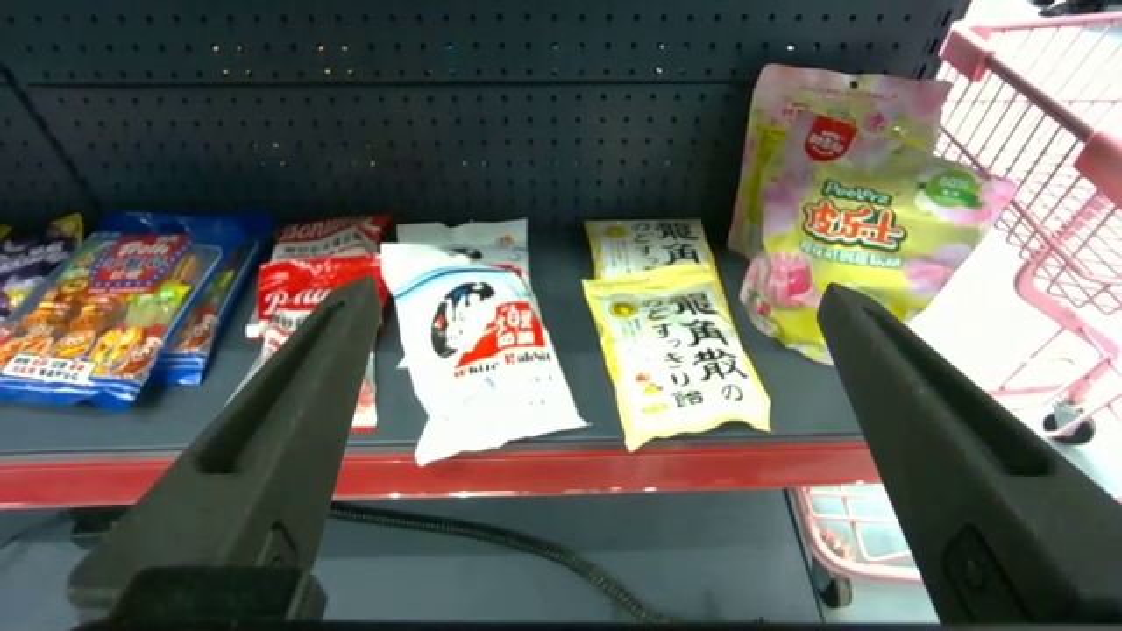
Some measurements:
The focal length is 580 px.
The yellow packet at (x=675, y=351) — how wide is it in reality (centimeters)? My estimate is 11.7 cm.
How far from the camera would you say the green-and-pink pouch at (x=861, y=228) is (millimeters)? Its depth is about 439 mm.
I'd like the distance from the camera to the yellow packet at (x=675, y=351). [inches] The depth is 19.0 in.
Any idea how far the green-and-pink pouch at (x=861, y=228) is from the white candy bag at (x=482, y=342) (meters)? approx 0.305 m
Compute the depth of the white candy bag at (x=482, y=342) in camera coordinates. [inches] I'd say 18.0 in.
